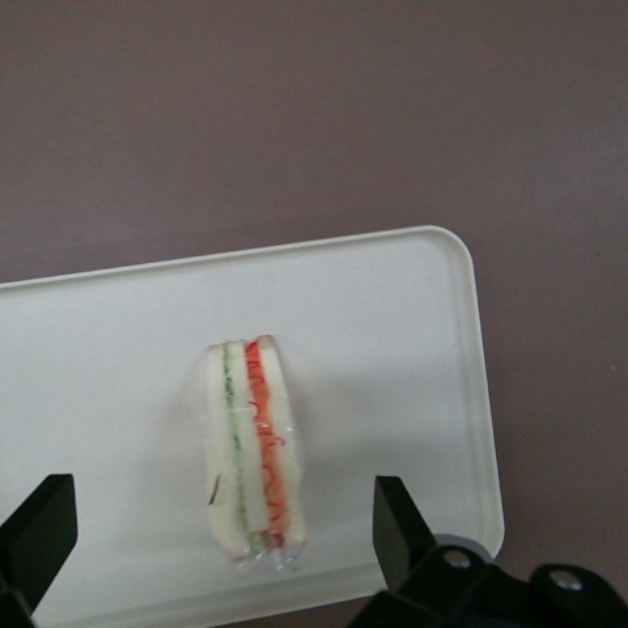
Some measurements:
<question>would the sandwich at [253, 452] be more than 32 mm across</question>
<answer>Yes.</answer>
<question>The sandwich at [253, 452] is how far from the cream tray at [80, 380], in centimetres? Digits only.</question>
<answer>13.8</answer>
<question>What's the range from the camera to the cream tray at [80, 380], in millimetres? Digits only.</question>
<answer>357</answer>
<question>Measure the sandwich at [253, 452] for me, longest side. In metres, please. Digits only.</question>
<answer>0.142</answer>
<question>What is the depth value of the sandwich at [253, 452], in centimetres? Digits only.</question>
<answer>30.8</answer>
